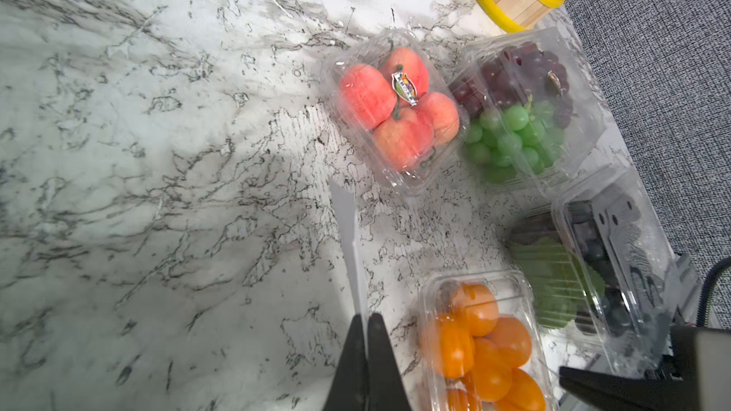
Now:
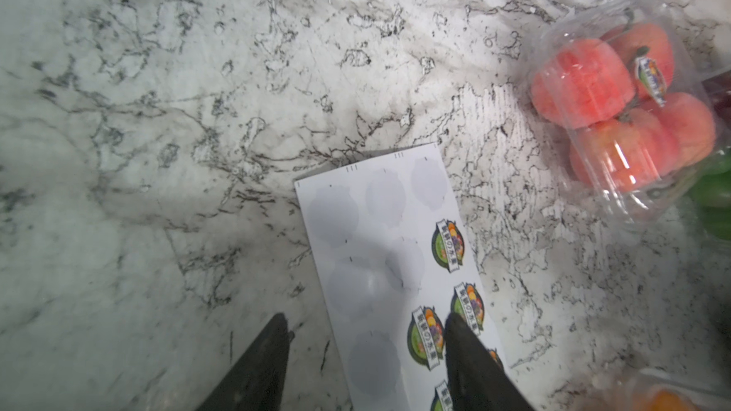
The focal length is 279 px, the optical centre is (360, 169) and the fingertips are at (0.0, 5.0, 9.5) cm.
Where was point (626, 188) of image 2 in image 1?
[401, 166]
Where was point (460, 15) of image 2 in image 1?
[267, 53]
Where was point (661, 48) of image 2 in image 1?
[413, 64]
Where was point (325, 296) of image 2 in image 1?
[162, 322]
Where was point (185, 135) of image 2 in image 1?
out of view
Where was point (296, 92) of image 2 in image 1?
[99, 146]
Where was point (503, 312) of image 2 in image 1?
[340, 283]
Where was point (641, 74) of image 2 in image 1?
[396, 85]
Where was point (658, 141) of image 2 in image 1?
[416, 129]
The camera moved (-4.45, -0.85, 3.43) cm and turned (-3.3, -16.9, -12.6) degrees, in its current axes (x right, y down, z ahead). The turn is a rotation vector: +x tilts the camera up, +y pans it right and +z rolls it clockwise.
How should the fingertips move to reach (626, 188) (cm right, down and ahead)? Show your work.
In image 1: (401, 166)
Lens distortion: small
Corrected for the turn = (401, 166) rotated by (3.3, 16.9, 12.6) degrees = (493, 168)
Disparity in x = 493 - 626 = -133 px
Pixels from centre = 493 - 360 = 133 px
Depth = (focal length * move right - pixels from centre * move ahead) / disparity = (279 * (-4.45) - 133 * 3.43) / (-133) = (-1241.55 - 456.19) / (-133) = -1697.74 / (-133) = 12.8 cm
Right of the camera = (x - centre x) * depth / focal length = (626 - 360) * 12.8 / 279 = 12.2 cm
Down from the camera = (y - centre y) * depth / focal length = (188 - 169) * 12.8 / 279 = 0.9 cm
Offset = (right, down, depth) - fingertips = (12.2, 0.9, 12.8) - (0.0, 5.0, 9.5) = (12.2, -4.1, 3.3) cm
If I closed now, would that point be between the fingertips? no
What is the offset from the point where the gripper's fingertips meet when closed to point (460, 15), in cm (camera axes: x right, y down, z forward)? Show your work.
In image 1: (267, 53)
Lens distortion: small
Corrected for the turn = (267, 53) rotated by (3.3, 16.9, 12.6) degrees = (379, 30)
Disparity in x = 379 - 460 = -81 px
Pixels from centre = 379 - 360 = 19 px
Depth = (focal length * move right - pixels from centre * move ahead) / disparity = (279 * (-4.45) - 19 * 3.43) / (-81) = (-1241.55 - 65.17) / (-81) = -1306.72 / (-81) = 16.1 cm
Right of the camera ≈ 5.8 cm
Down from the camera ≈ -8.3 cm
Offset = (right, down, depth) - fingertips = (5.8, -8.3, 16.1) - (0.0, 5.0, 9.5) = (5.8, -13.3, 6.6) cm
If I closed now, would that point be between the fingertips? no
